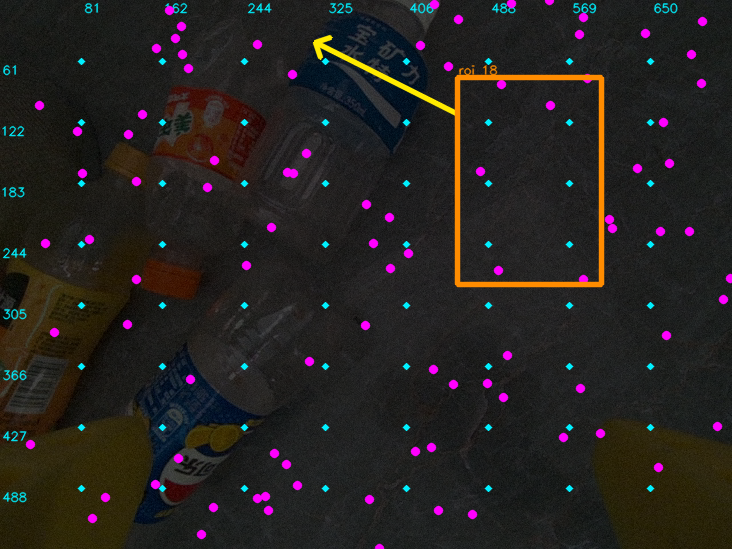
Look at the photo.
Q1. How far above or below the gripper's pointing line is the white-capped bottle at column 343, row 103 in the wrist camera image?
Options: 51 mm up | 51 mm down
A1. 51 mm up

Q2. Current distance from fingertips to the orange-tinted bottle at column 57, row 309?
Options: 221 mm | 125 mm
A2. 221 mm

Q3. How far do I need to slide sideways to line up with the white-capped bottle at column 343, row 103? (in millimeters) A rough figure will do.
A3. 13 mm left

